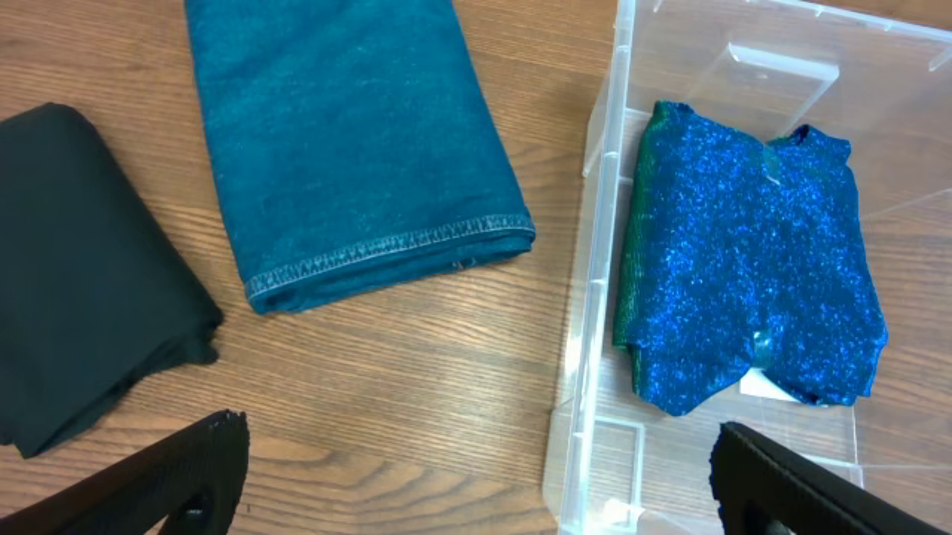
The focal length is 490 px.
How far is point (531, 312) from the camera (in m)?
0.39
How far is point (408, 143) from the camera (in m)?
0.36
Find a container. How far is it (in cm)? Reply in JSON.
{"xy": [778, 64], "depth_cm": 36.7}
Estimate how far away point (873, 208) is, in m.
0.41
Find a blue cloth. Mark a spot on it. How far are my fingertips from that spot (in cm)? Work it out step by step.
Where the fingertips would meet: pixel (472, 439), depth ≈ 9.5 cm
Blue cloth: pixel (372, 202), depth ≈ 34.3 cm
Ahead = object depth - fingertip depth = 34.3 - 9.5 = 24.8 cm
Right of the fingertips ≈ -7.3 cm
Down from the fingertips ≈ -8.0 cm
Total distance = √(ahead² + right² + down²) = √(24.8² + (-7.3)² + (-8.0)²) = 27.1 cm
